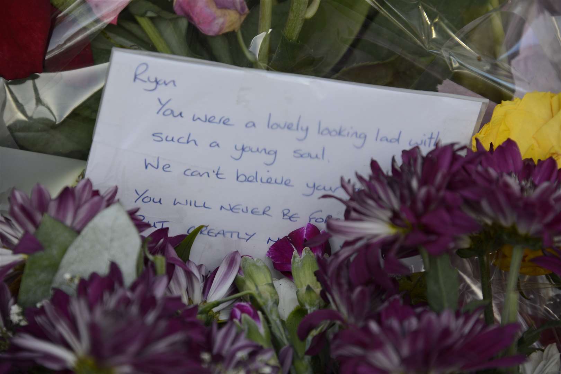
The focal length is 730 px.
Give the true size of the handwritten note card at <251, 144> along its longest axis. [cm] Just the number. 14.8
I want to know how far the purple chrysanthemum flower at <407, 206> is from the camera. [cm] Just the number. 21.7
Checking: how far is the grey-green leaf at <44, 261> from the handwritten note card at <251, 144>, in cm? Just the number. 9.4
